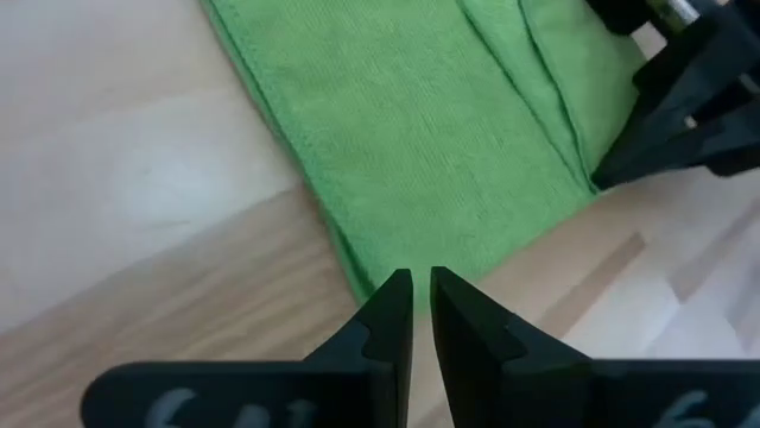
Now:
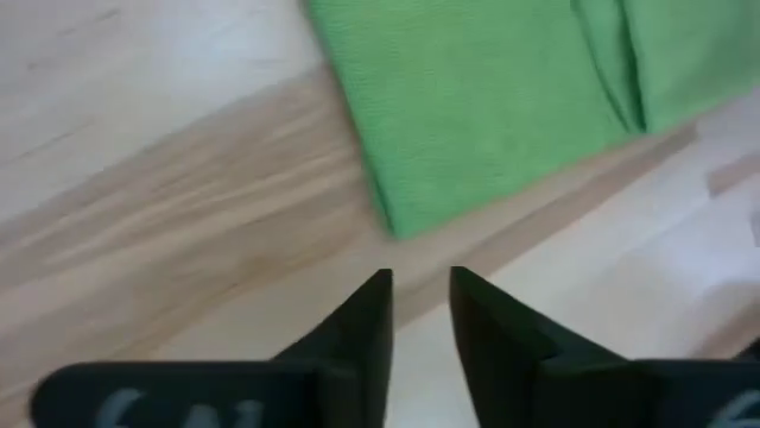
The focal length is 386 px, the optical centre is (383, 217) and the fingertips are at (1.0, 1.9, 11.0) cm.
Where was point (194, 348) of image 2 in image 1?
out of view
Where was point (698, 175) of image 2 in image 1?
[661, 280]
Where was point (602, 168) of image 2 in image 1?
[575, 278]
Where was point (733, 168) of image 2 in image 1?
[690, 269]
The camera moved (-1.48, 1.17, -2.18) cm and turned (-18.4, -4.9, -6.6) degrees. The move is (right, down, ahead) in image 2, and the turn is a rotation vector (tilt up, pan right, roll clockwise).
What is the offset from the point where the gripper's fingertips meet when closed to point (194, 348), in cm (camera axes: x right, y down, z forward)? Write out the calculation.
In image 1: out of view, so can't triangulate
Depth ≈ 13.4 cm
Right of the camera = (x - centre x) * depth / focal length = (194 - 383) * 13.4 / 386 = -6.6 cm
Down from the camera = (y - centre y) * depth / focal length = (348 - 217) * 13.4 / 386 = 4.5 cm
Offset = (right, down, depth) - fingertips = (-6.6, 4.5, 13.4) - (1.0, 1.9, 11.0) = (-7.6, 2.6, 2.4) cm
Between the fingers? no
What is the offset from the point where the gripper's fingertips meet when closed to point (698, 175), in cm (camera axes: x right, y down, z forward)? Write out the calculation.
In image 1: (661, 280)
Lens distortion: small, but the shift is too small to rely on once the turn is undone
Depth ≈ 20.3 cm
Right of the camera ≈ 16.8 cm
Down from the camera ≈ -2.3 cm
Offset = (right, down, depth) - fingertips = (16.8, -2.3, 20.3) - (1.0, 1.9, 11.0) = (15.8, -4.2, 9.3) cm
Between the fingers? no
